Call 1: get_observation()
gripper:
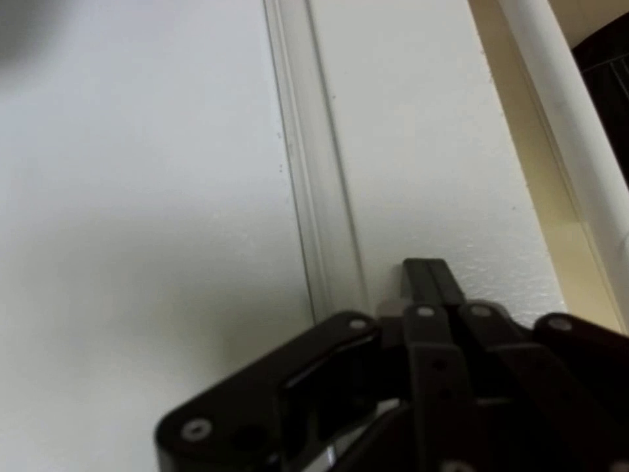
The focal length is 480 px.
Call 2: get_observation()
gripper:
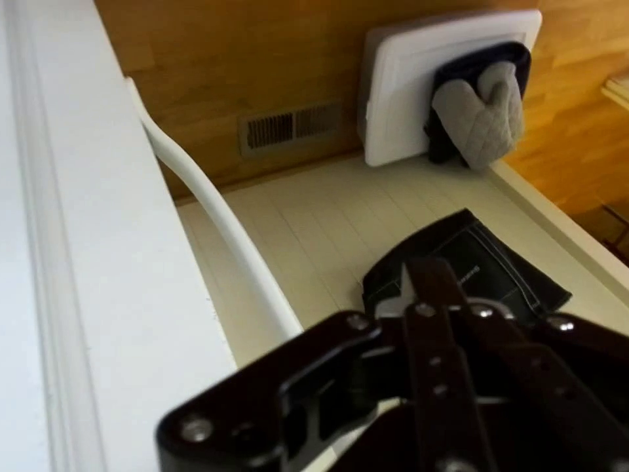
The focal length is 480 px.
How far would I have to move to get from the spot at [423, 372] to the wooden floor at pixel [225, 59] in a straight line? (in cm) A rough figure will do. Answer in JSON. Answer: {"estimate_cm": 115}
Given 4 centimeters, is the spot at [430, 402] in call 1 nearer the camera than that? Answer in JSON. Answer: {"estimate": false}
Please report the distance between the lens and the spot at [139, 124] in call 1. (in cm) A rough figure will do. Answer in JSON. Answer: {"estimate_cm": 22}
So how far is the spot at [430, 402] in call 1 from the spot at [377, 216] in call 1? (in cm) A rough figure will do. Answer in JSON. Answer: {"estimate_cm": 10}
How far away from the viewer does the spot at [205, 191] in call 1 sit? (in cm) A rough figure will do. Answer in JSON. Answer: {"estimate_cm": 20}
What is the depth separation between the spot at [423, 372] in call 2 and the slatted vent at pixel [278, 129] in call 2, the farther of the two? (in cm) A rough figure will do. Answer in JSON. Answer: {"estimate_cm": 123}
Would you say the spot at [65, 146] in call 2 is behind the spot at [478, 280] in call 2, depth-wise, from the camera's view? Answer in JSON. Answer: {"estimate": false}
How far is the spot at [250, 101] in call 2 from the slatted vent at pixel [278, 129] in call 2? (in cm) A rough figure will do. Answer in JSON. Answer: {"estimate_cm": 13}
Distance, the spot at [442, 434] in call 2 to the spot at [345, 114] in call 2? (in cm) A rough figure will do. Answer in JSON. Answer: {"estimate_cm": 137}
